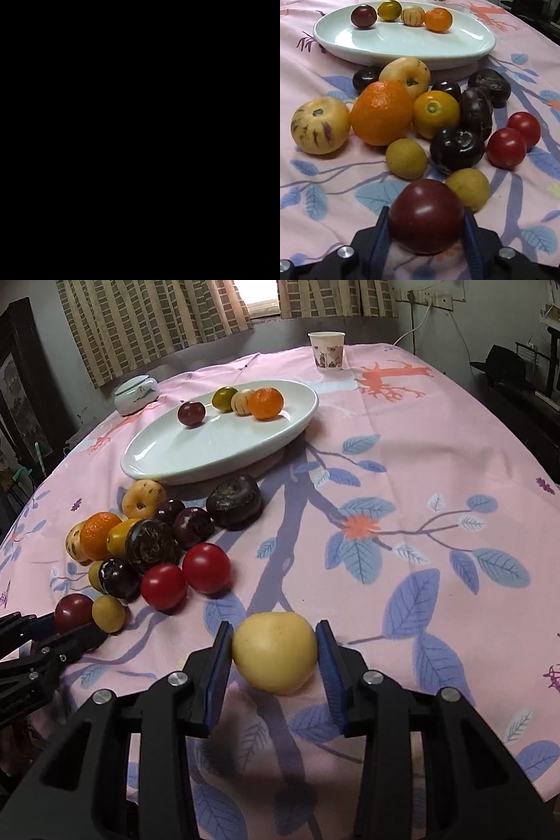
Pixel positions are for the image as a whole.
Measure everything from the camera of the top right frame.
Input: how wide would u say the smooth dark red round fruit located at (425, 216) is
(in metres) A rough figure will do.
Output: 0.04 m
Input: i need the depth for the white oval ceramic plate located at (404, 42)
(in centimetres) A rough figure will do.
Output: 27 cm
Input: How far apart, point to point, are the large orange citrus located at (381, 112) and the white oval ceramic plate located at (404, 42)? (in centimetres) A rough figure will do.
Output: 19 cm
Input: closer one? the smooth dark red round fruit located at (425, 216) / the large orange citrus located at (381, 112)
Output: the smooth dark red round fruit
